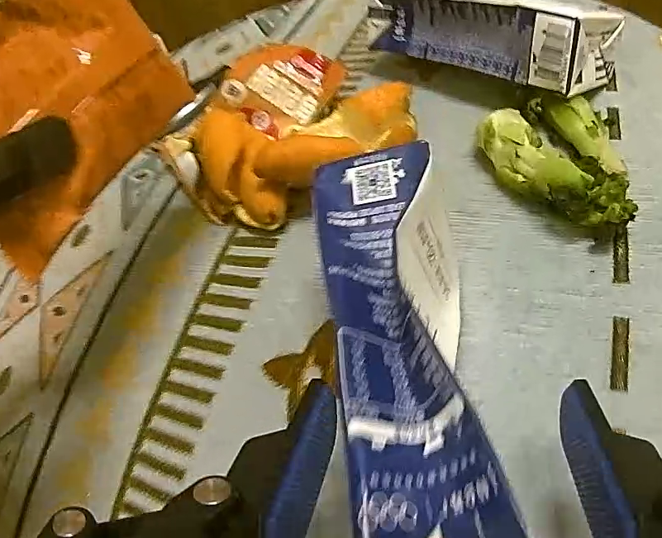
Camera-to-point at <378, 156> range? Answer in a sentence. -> From the viewpoint of this photo, the point at <378, 156> is 15.5 cm away.
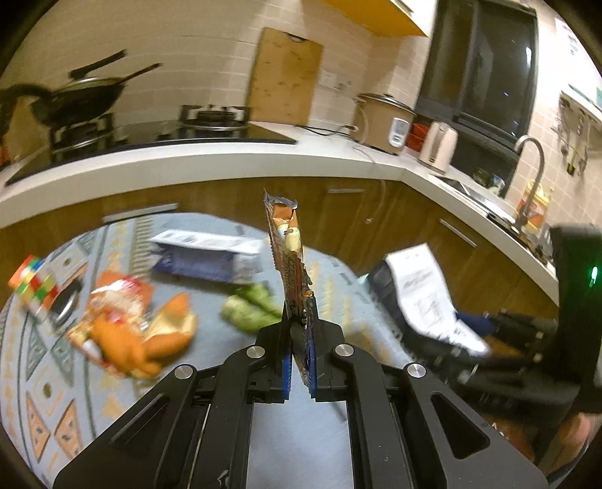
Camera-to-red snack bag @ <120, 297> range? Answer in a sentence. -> From the viewpoint of this photo, the red snack bag @ <120, 297> is 18.6 cm away.
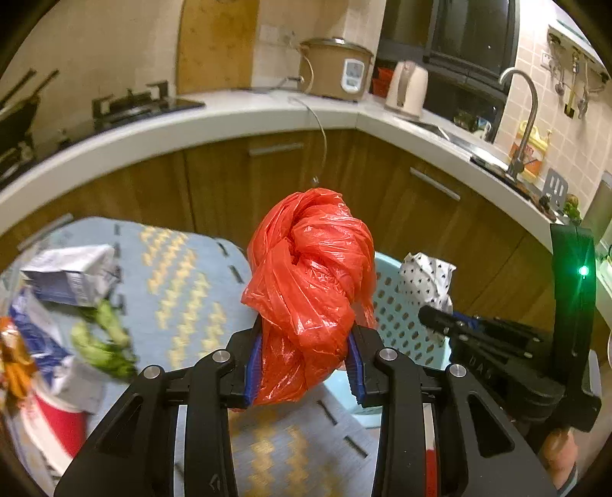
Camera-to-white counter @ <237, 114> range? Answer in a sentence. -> From the viewpoint of this photo, the white counter @ <237, 114> is 35.2 cm away.
